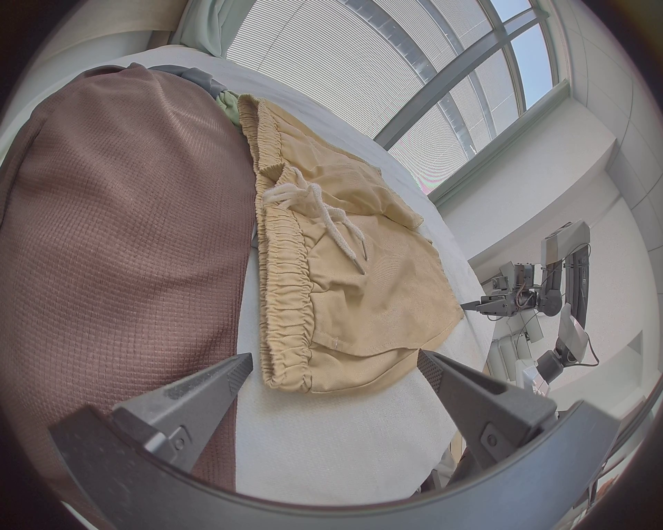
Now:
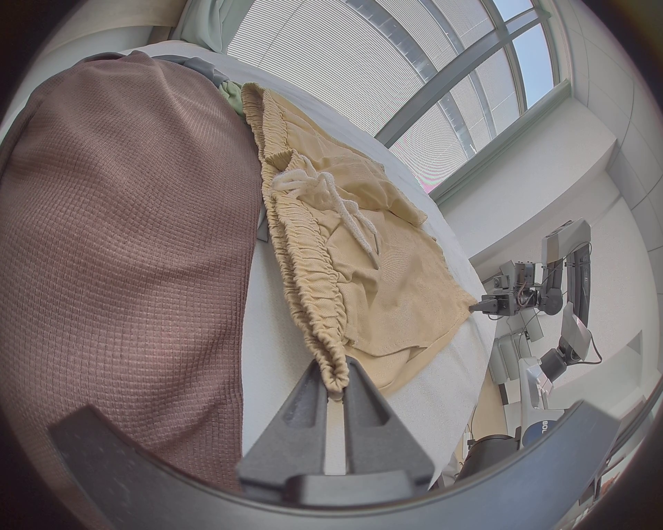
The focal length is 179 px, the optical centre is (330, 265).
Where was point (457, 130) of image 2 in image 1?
[456, 131]
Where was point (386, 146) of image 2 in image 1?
[385, 148]
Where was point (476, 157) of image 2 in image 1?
[475, 158]
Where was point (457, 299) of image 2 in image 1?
[452, 301]
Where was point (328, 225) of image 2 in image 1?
[313, 236]
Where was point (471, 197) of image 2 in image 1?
[470, 198]
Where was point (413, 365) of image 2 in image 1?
[402, 366]
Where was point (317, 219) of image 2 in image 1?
[302, 231]
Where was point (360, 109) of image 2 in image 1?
[359, 112]
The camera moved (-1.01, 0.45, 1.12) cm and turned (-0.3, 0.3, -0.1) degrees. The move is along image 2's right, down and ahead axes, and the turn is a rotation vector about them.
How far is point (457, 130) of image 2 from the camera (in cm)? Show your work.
In image 1: (456, 131)
Lens distortion: too large to triangulate
Depth by eye: about 118.2 cm
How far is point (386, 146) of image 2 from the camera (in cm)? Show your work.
In image 1: (385, 148)
Lens distortion: too large to triangulate
Depth by eye: about 126.9 cm
